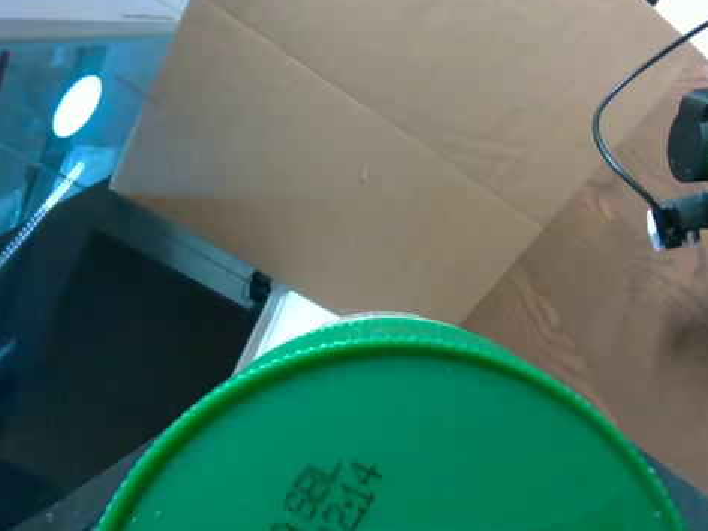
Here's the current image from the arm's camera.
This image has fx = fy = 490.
Prompt: I want to know how far the tan board @ column 351, row 174 is from the camera. (in cm)
Response: 85cm

Prompt: How far is the surface at column 636, row 86 from me, looking through this camera, in cm?
Response: 73cm

Prompt: Estimate depth: the surface at column 180, row 56. (in cm)
Response: 78cm

Prompt: For the surface at column 201, row 236 and the surface at column 660, row 363, which is farther from the camera?
Response: The surface at column 201, row 236

Prompt: Can you measure the tan board @ column 351, row 174 to the surface at column 557, row 267, in cm?
Response: 38cm

Prompt: When you look at this photo, can you tell me which of the two, the surface at column 366, row 222 or the surface at column 491, row 29, is positioned farther away from the camera that took it?
Response: The surface at column 366, row 222

Prompt: What's the distance from my viewpoint to the surface at column 557, row 267, in cm?
Response: 76cm

